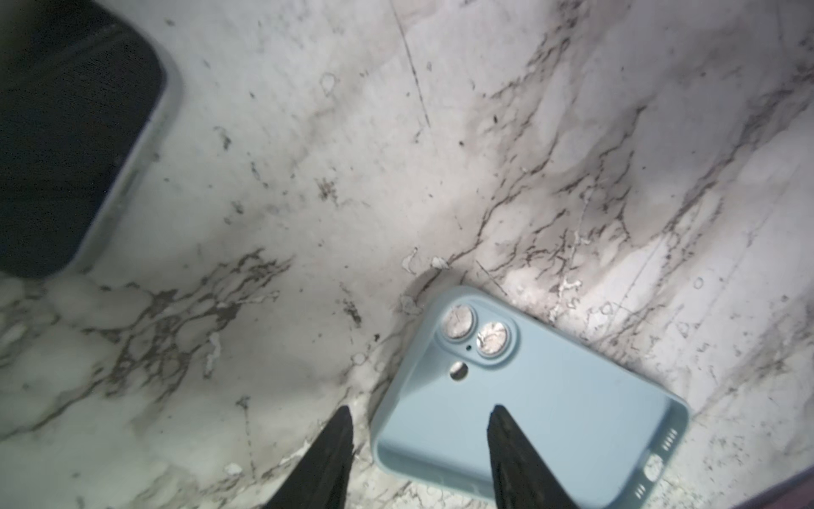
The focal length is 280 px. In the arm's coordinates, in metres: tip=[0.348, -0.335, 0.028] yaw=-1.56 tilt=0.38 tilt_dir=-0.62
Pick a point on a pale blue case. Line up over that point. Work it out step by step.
Pale blue case: pixel (597, 418)
Going straight down, the gripper lands at: (404, 392)
Gap right in the picture ≈ 0.098 m
Gap up in the picture ≈ -0.029 m
Picture right, in the arm's axes = (cos(yaw), sin(yaw)) = (cos(-1.56), sin(-1.56)) = (0.011, -1.000)
Picture up, in the arm's axes = (-sin(yaw), cos(yaw)) = (1.000, 0.011)
Move = gap right × picture right + gap up × picture up = 0.098 × (0.011, -1.000) + (-0.029) × (1.000, 0.011) = (-0.028, -0.098) m
New position = tip + move = (0.348, -0.335) + (-0.028, -0.098) = (0.320, -0.433) m
Distance to move = √((-0.028)² + (-0.098)²) = 0.102 m
Lined up before the move (within 0.02 m)? 0.102 ≥ 0.02, so no
